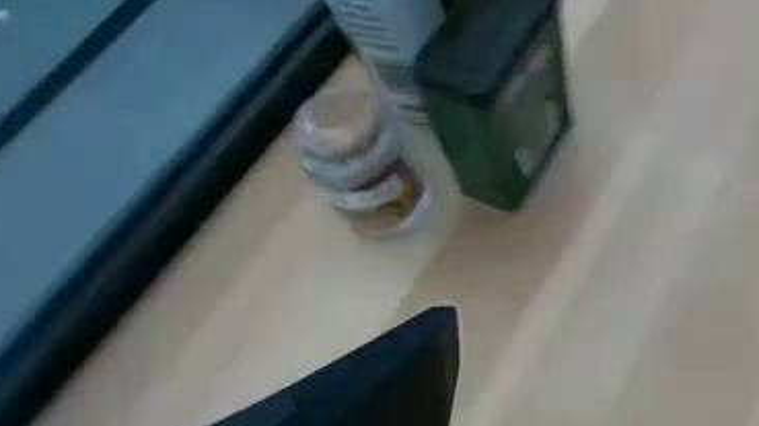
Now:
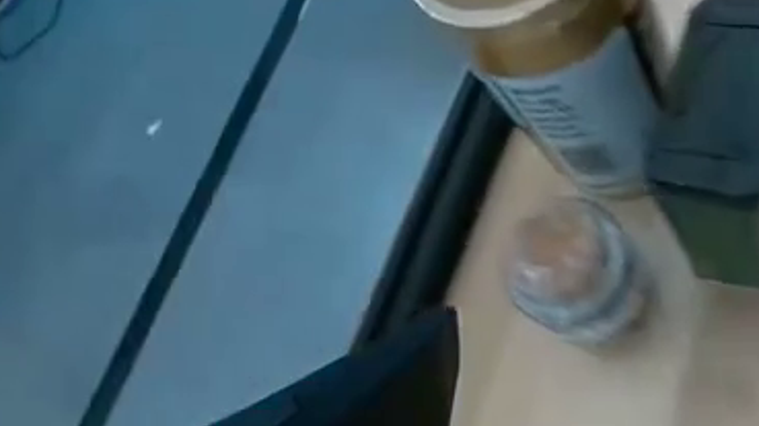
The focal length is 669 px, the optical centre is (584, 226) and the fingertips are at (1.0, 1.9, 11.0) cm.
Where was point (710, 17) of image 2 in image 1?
out of view
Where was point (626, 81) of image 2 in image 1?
[428, 12]
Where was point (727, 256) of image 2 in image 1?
[476, 166]
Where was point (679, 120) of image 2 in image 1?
[449, 39]
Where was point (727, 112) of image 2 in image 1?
[485, 40]
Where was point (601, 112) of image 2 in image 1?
[405, 31]
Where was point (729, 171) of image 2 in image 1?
[473, 77]
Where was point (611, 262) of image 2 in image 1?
[380, 142]
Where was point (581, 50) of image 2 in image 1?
out of view
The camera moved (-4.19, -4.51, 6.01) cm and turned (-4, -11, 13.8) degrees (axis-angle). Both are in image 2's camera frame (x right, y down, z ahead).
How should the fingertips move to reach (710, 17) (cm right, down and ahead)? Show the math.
In image 1: out of view, so can't triangulate
Depth by eye ≈ 17.3 cm
Right of the camera = (x - centre x) · depth / focal length = (710 - 584) · 17.3 / 669 = 3.3 cm
Down from the camera = (y - centre y) · depth / focal length = (17 - 226) · 17.3 / 669 = -5.4 cm
From the fingertips = (right, down, depth) - fingertips = (3.3, -5.4, 17.3) - (1.0, 1.9, 11.0) = (2.3, -7.3, 6.3) cm
Between the fingers? no
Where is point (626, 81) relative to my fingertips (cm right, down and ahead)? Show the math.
In image 1: (428, 12)
Lens distortion: small
With the camera's turn undone = (428, 12) rotated by (4, 11, -13.8) degrees = (505, -4)
Shift in x = 505 - 626 = -121 px
Pixels from centre = 505 - 584 = -79 px
Depth = (focal length · move right - pixels from centre · move ahead) / shift = (669 · (-4.19) - (-79) · 6.01) / (-121) = (-2803.11 - (-474.79)) / (-121) = -2328.32 / (-121) = 19.2 cm
Right of the camera = (x - centre x) · depth / focal length = (626 - 584) · 19.2 / 669 = 1.2 cm
Down from the camera = (y - centre y) · depth / focal length = (81 - 226) · 19.2 / 669 = -4.2 cm
From the fingertips = (right, down, depth) - fingertips = (1.2, -4.2, 19.2) - (1.0, 1.9, 11.0) = (0.2, -6.1, 8.2) cm
Between the fingers? no
